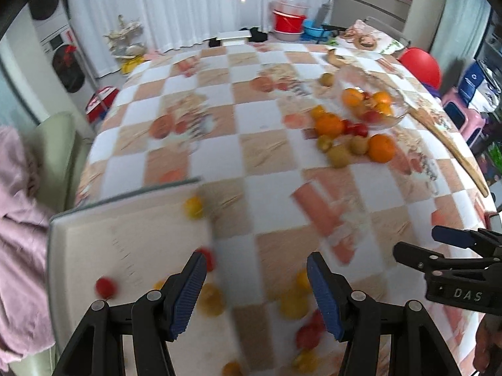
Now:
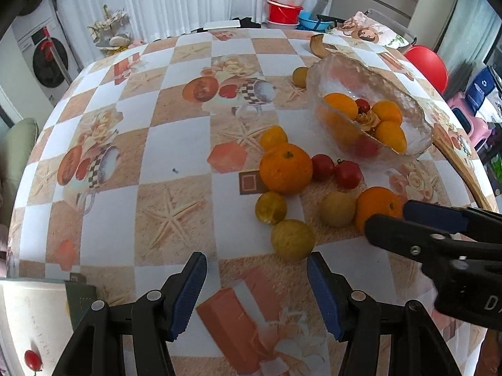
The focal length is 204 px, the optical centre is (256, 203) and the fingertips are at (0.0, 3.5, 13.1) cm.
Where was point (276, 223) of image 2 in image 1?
[329, 148]
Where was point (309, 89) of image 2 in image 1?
[334, 87]
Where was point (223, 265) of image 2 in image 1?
[304, 171]
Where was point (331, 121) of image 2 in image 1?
[349, 104]
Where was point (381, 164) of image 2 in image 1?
[380, 126]
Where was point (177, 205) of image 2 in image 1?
[269, 144]
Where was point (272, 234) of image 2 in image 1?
[328, 156]
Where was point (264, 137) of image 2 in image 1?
[312, 112]
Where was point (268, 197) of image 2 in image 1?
[323, 137]
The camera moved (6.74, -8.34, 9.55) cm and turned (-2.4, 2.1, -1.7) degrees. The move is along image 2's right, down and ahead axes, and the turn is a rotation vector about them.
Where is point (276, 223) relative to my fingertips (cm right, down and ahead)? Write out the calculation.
Match in image 1: (329, 148)
Lens distortion: too large to triangulate
Depth ≈ 12.9 cm
Right of the camera = (x - centre x) × depth / focal length = (276 - 256) × 12.9 / 204 = 1.3 cm
Down from the camera = (y - centre y) × depth / focal length = (223 - 203) × 12.9 / 204 = 1.3 cm
Offset = (right, down, depth) - fingertips = (1.3, 1.3, 12.9) - (0.0, 3.5, 13.1) = (1.3, -2.2, -0.2) cm
Between the fingers? no
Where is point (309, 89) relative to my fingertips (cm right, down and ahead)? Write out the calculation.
Match in image 1: (334, 87)
Lens distortion: too large to triangulate
Depth ≈ 14.0 cm
Right of the camera ≈ 4.2 cm
Down from the camera ≈ -9.0 cm
Offset = (right, down, depth) - fingertips = (4.2, -9.0, 14.0) - (0.0, 3.5, 13.1) = (4.2, -12.5, 0.9) cm
Between the fingers? no
